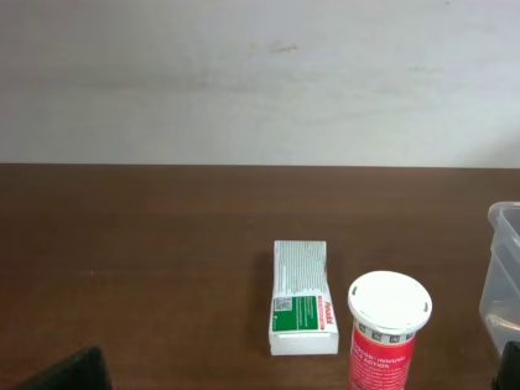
Check whether the white cap lies right of the TCP. -> yep
remaining TCP advance to the white cap? Answer in a sentence. -> That'd be 0.061 m.
